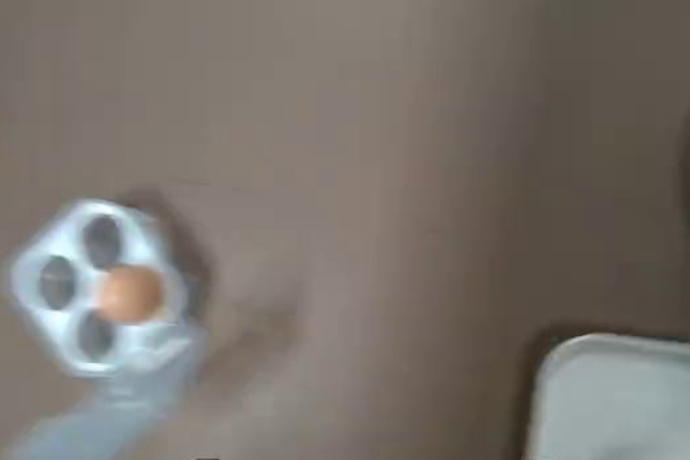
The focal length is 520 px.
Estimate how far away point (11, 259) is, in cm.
39.9
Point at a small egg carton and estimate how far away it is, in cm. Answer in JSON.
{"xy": [92, 237], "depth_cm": 37.3}
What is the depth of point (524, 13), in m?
0.34
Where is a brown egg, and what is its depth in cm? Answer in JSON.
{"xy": [130, 294], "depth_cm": 33.0}
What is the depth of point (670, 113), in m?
0.34
